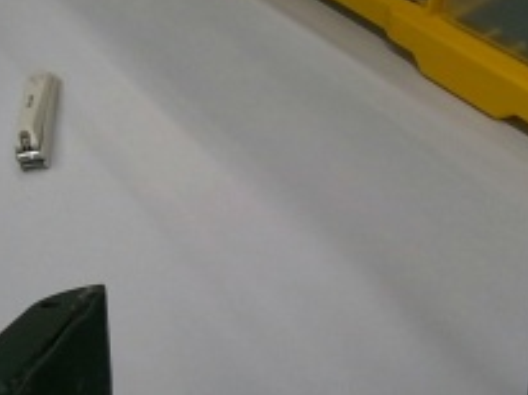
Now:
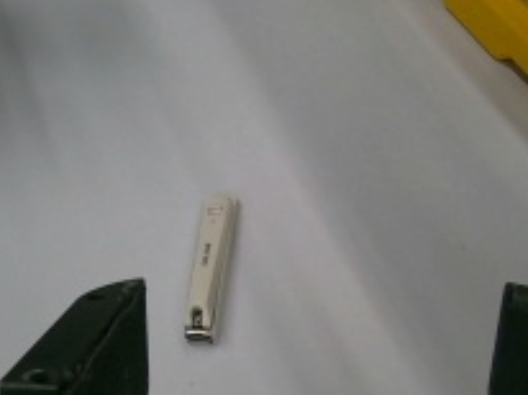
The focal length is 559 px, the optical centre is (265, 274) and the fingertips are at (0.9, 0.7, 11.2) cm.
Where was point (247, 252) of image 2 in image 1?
[70, 109]
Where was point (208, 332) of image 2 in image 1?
[37, 151]
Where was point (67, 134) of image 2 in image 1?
out of view
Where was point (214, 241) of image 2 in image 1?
[37, 94]
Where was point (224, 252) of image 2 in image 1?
[47, 103]
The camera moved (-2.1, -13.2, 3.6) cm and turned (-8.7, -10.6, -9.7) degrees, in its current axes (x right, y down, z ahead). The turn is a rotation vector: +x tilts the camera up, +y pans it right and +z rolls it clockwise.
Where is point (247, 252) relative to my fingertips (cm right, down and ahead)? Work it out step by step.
Same point in image 1: (70, 109)
Lens distortion: small
Without the rotation = (70, 109) rotated by (8.7, 10.6, 9.7) degrees = (209, -2)
Parallax in y = -2 − 252 = -254 px
Pixels from centre = -2 − 274 = -276 px
Depth = (focal length × move down − pixels from centre × move ahead) / parallax = (559 × (-13.2) − (-276) × 3.6) / (-254) = (-7378.8 − (-993.6)) / (-254) = -6385.2 / (-254) = 25.1 cm
Right of the camera = (x − centre x) × depth / focal length = (247 − 265) × 25.1 / 559 = -0.8 cm
Down from the camera = (y − centre y) × depth / focal length = (252 − 274) × 25.1 / 559 = -1.0 cm
Offset = (right, down, depth) − fingertips = (-0.8, -1.0, 25.1) − (0.9, 0.7, 11.2) = (-1.7, -1.7, 13.9) cm
Between the fingers? no
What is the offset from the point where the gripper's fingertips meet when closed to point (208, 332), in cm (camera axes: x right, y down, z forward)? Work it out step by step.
Same point in image 1: (37, 151)
Lens distortion: small
Without the rotation = (37, 151) rotated by (8.7, 10.6, 9.7) degrees = (172, 39)
Parallax in y = 39 − 332 = -293 px
Pixels from centre = 39 − 274 = -235 px
Depth = (focal length × move down − pixels from centre × move ahead) / parallax = (559 × (-13.2) − (-235) × 3.6) / (-293) = (-7378.8 − (-846)) / (-293) = -6532.8 / (-293) = 22.3 cm
Right of the camera = (x − centre x) × depth / focal length = (208 − 265) × 22.3 / 559 = -2.3 cm
Down from the camera = (y − centre y) × depth / focal length = (332 − 274) × 22.3 / 559 = 2.3 cm
Offset = (right, down, depth) − fingertips = (-2.3, 2.3, 22.3) − (0.9, 0.7, 11.2) = (-3.2, 1.6, 11.1) cm
Between the fingers? no
